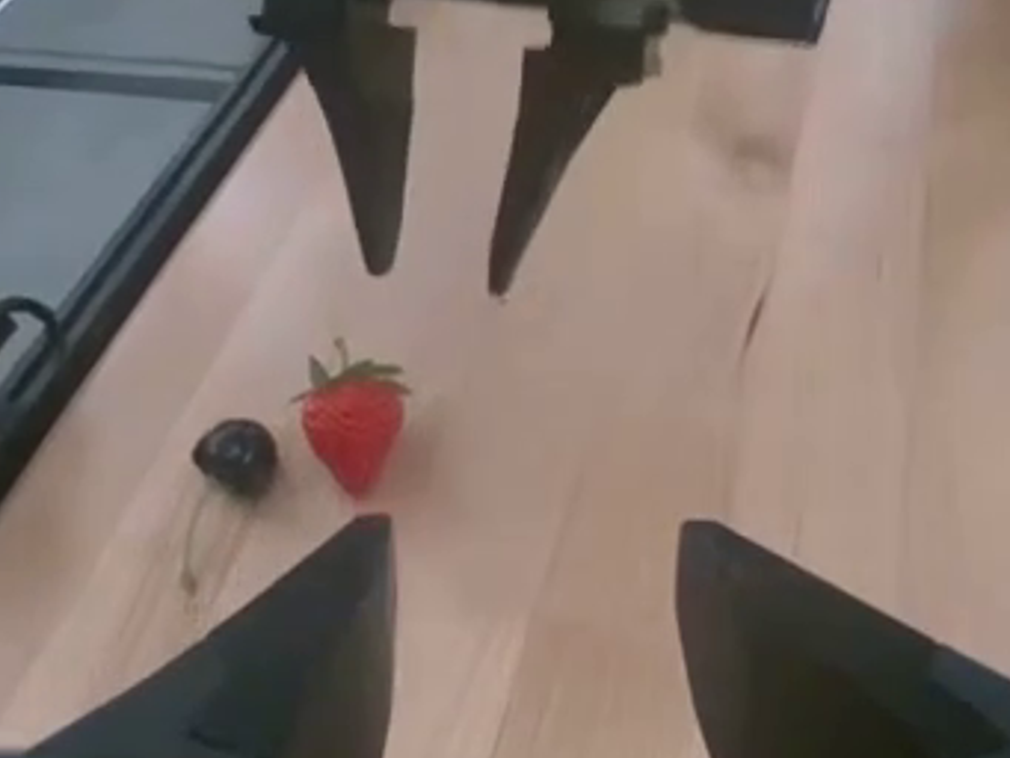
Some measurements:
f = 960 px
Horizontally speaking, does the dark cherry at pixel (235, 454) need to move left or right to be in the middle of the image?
Right.
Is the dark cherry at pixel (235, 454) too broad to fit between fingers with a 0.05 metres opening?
No.
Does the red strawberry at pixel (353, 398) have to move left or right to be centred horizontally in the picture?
Right.
